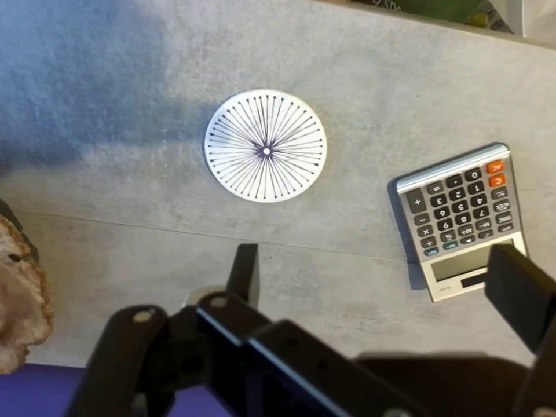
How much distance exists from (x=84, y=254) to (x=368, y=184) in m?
0.289

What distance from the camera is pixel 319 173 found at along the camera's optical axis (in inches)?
14.83

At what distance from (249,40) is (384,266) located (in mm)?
259

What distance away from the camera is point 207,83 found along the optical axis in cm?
34.1

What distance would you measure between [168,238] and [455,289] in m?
0.293

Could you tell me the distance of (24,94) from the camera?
348mm

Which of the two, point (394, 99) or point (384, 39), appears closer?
point (384, 39)

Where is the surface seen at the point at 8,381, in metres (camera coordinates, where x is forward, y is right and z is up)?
(0.527, -0.326, -0.210)

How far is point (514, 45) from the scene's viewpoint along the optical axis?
1.064 ft

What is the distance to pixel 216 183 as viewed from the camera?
38.9 centimetres

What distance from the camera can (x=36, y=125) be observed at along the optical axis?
36.1 centimetres

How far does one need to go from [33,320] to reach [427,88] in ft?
1.380

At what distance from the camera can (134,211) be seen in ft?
1.330

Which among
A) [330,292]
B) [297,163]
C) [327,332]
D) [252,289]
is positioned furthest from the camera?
[327,332]

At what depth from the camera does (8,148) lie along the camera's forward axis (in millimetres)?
373

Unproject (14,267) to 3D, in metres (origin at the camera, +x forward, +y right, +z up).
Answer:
(0.381, -0.230, -0.052)

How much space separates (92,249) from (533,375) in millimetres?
423

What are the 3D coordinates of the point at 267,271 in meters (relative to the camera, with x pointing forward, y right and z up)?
(0.445, -0.010, -0.066)

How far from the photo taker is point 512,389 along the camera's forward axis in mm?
84

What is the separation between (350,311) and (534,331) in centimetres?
35.8

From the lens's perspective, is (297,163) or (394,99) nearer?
(394,99)

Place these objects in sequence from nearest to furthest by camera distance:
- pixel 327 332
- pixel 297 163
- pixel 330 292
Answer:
pixel 297 163 → pixel 330 292 → pixel 327 332

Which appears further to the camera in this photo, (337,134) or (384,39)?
(337,134)
